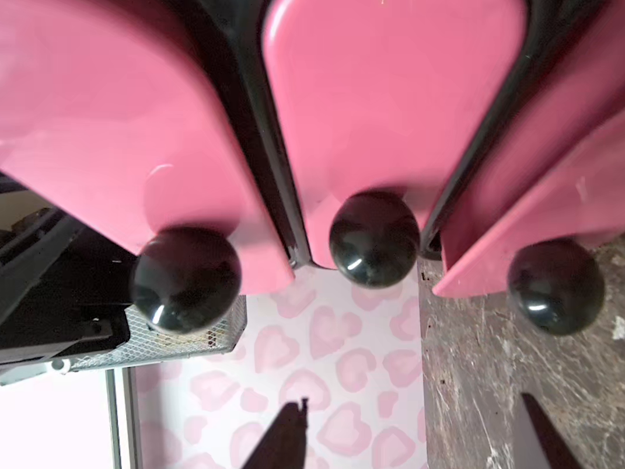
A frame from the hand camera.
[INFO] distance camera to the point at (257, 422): 59 centimetres.
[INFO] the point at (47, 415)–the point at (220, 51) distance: 68 centimetres.
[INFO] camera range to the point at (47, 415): 61 centimetres.
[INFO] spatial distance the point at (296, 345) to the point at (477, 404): 31 centimetres.
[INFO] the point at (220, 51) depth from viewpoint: 6 centimetres.
